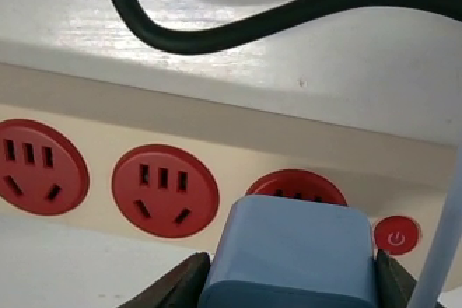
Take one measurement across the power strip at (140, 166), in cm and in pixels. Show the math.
Physical size: about 5.1 cm
Endpoints: (128, 233), (154, 93)
Size in the image = sqrt((154 - 128)^2 + (233 - 93)^2) = 142 px
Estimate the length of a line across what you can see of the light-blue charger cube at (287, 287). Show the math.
Physical size: about 3.8 cm
Endpoints: (209, 277), (377, 299)
Size in the image = sqrt((377 - 209)^2 + (299 - 277)^2) = 169 px
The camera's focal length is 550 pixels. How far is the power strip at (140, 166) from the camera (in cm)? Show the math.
Distance from the camera = focal length * physical size / size in the image = 550 * 5.1 / 142 = 19.8 cm
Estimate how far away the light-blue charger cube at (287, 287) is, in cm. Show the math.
Distance from the camera = focal length * physical size / size in the image = 550 * 3.8 / 169 = 12.4 cm
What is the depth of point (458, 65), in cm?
18.7
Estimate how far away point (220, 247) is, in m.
0.138
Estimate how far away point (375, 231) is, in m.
0.192
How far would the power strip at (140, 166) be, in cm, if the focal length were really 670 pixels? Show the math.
Distance from the camera = focal length * physical size / size in the image = 670 * 5.1 / 142 = 24.1 cm
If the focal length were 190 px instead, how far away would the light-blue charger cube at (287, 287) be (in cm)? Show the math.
Distance from the camera = focal length * physical size / size in the image = 190 * 3.8 / 169 = 4.3 cm
